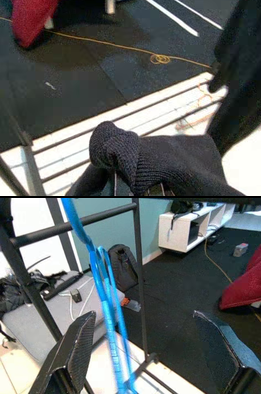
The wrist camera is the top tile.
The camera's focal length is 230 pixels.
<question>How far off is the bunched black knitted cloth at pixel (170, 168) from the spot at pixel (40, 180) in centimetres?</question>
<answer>Approx. 69.6 cm</answer>
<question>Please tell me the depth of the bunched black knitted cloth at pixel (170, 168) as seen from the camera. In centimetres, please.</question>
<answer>Approx. 8.5 cm</answer>
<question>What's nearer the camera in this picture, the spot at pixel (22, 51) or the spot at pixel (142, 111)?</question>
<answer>The spot at pixel (142, 111)</answer>
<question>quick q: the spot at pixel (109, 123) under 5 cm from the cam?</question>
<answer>No</answer>
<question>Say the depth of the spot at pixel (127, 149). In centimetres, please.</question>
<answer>Approx. 8.5 cm</answer>
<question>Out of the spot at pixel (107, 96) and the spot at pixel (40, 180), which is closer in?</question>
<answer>The spot at pixel (40, 180)</answer>
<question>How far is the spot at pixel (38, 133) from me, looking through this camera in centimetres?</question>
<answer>Approx. 90.6 cm</answer>
